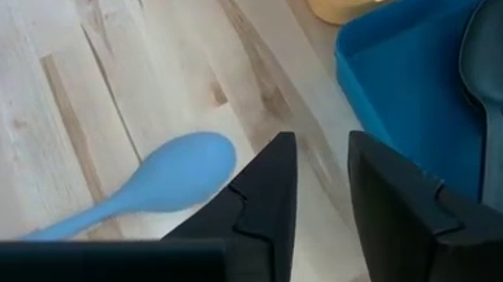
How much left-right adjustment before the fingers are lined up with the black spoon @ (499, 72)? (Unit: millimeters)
That's 158mm right.
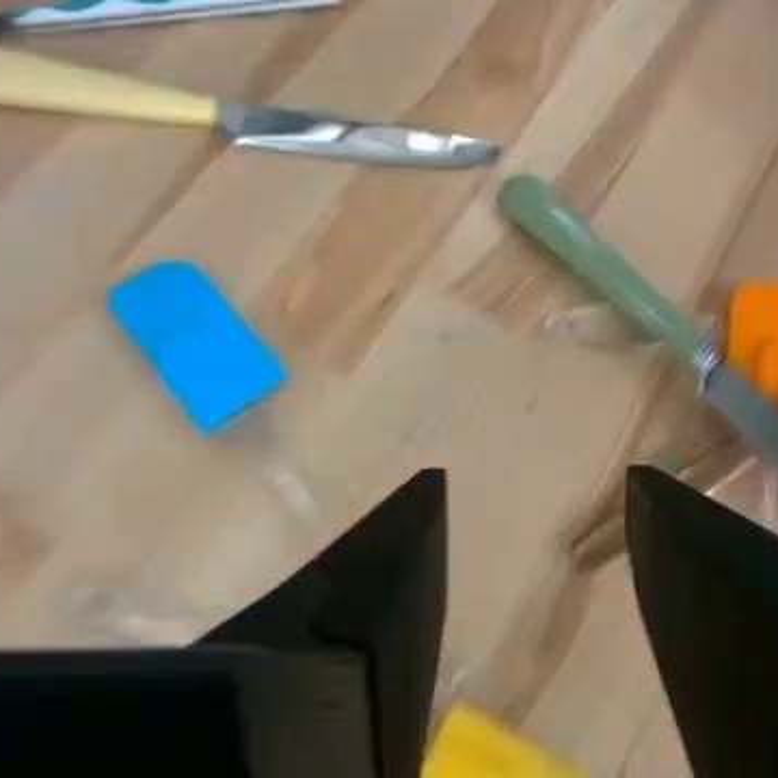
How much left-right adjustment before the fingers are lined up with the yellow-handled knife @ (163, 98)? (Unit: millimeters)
That's 125mm left.
